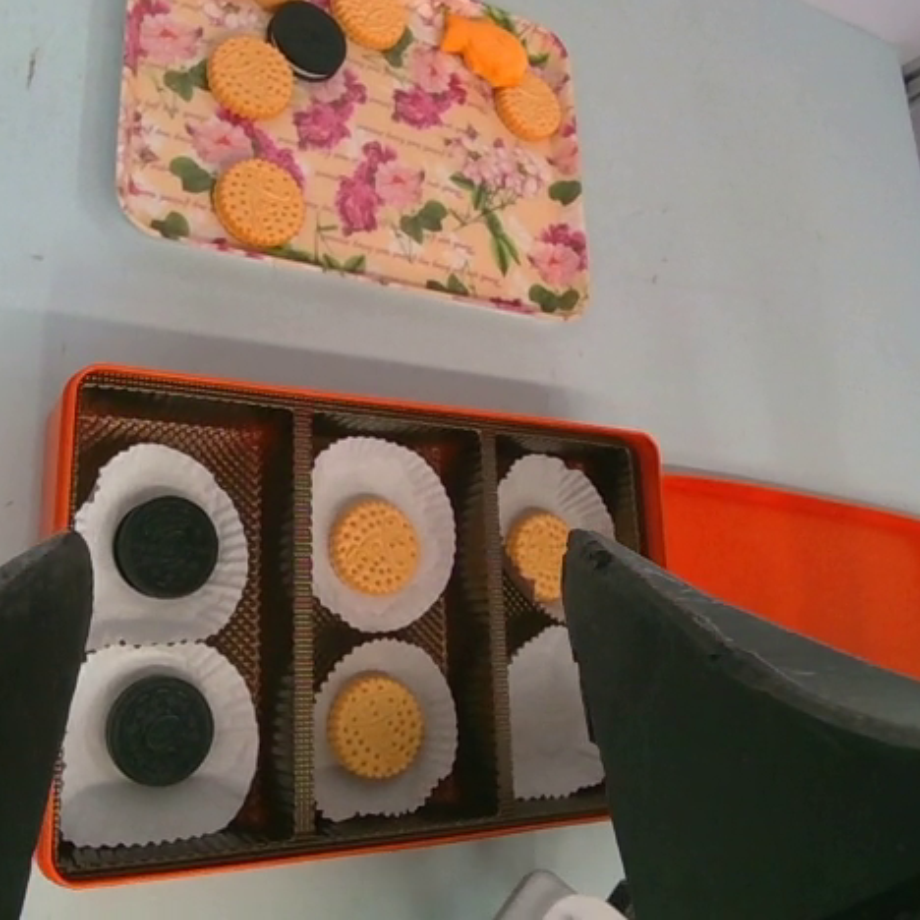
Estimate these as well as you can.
[request] Relative distance to fingertips: is the black packed cookie at (160, 724) or the flowered tray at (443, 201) closer? Format: JSON
[reply] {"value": "black packed cookie"}
[request] How much left-right adjustment before the fingers are lined up with the white paper cup at (148, 472)? (in centimetres) Format: JSON Count right as positive.
[reply] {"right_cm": -8.4}
[request] After a 6 centimeters push forward along its pointing axis, is the end effector still shy of the white paper cup at (148, 472)? Format: JSON
[reply] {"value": true}
